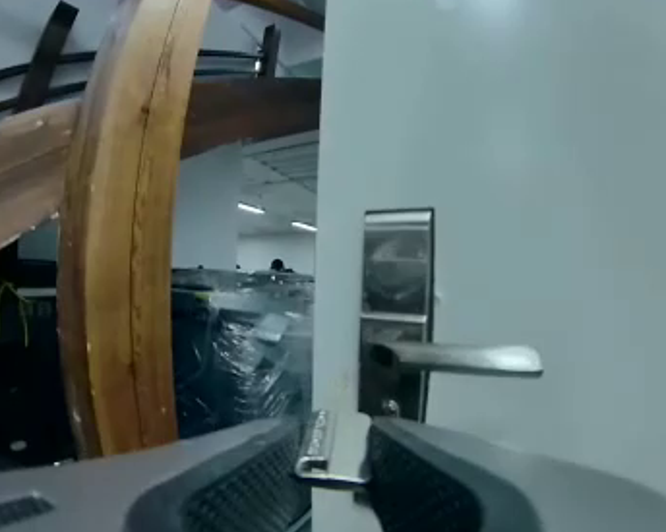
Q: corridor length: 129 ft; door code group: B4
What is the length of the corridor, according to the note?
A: 129 ft
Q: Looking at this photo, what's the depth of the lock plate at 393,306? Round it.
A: Its depth is about 11 inches.
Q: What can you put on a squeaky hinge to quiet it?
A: A little oil
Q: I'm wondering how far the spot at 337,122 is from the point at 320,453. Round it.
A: That's roughly 12 inches.
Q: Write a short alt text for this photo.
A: A gripper is in front of a pale door with a metal lever handle, beside a curved wooden beam.
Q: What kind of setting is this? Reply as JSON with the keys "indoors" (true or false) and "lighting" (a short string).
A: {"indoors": true, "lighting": "ceiling strip lights"}
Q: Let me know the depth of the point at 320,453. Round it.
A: 4 inches.
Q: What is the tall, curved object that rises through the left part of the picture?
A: It is a brown wooden beam with a dark crack running along it.
